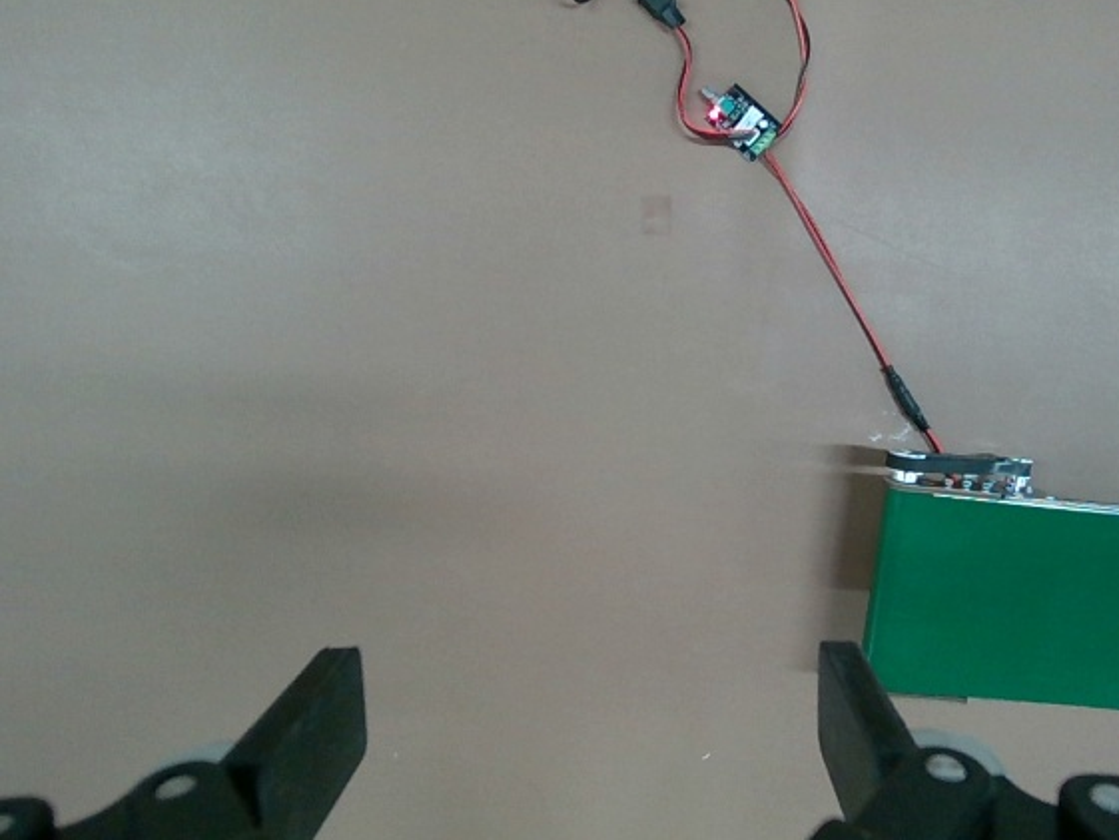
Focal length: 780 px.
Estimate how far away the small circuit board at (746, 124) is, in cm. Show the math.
True size ~ 5.5 cm
Opposite edges: (717, 94), (769, 147)
Apparent size = sqrt((769 - 717)**2 + (147 - 94)**2) = 74 px
Distance from the camera = focal length * true size / apparent size = 780 * 5.5 / 74 = 58.0 cm
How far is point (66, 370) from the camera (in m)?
0.57
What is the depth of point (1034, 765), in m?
0.65
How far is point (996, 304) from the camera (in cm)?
61.0
